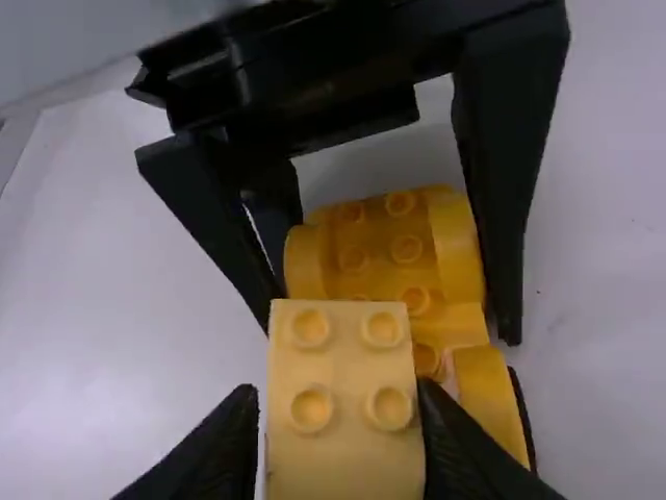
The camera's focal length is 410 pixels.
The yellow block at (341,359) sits 1.6 cm from the gripper's fingertips.
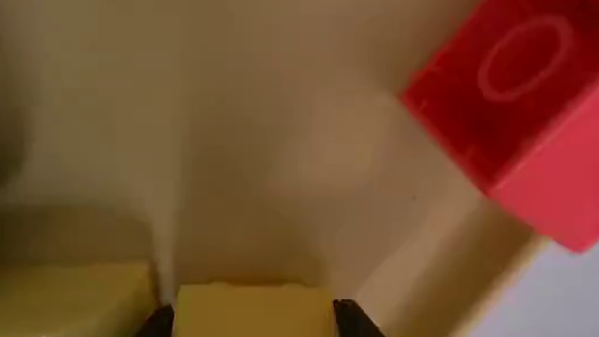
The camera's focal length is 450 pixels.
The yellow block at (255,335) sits 1.8 cm from the gripper's fingertips.
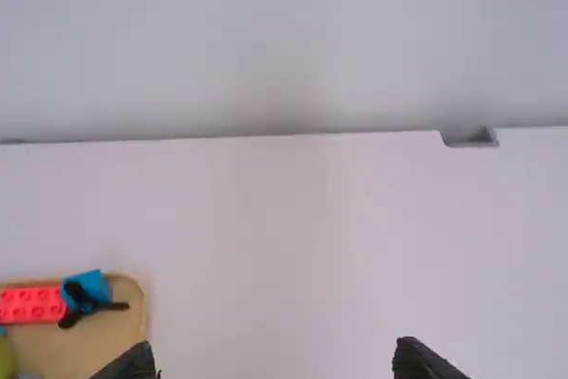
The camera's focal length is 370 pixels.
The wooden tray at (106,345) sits 26.7 cm from the gripper's fingertips.
